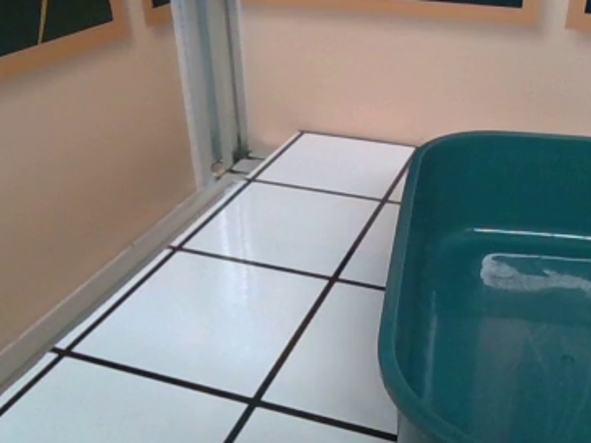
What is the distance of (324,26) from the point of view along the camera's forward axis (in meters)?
0.504

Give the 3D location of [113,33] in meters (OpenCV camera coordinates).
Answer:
(-0.118, -0.123, 0.445)

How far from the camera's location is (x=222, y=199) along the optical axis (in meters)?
0.448

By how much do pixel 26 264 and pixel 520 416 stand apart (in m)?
0.288

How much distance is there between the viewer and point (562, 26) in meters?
0.433

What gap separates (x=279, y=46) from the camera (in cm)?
52.7

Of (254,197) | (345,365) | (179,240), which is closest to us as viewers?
(345,365)

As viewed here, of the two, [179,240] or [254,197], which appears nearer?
[179,240]

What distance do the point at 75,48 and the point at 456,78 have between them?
0.262 metres

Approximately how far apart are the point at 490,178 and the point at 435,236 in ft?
0.154

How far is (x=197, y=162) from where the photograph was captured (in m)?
0.552

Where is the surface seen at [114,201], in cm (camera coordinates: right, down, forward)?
(-12.4, -1.3, 46.4)

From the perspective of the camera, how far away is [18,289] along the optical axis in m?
0.387

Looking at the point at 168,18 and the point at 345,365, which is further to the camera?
the point at 168,18

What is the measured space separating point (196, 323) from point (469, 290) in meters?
0.145

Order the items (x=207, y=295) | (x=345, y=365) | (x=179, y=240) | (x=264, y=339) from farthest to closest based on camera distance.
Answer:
(x=179, y=240)
(x=207, y=295)
(x=264, y=339)
(x=345, y=365)

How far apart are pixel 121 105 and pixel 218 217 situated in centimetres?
11.0

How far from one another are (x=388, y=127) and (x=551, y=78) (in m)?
0.131

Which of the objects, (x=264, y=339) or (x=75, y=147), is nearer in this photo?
(x=264, y=339)

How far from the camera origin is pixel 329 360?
11.76 inches

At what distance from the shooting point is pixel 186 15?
50.1cm

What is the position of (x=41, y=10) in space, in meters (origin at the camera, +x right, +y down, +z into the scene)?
(-0.143, -0.119, 0.389)

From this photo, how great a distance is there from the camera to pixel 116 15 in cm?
44.6
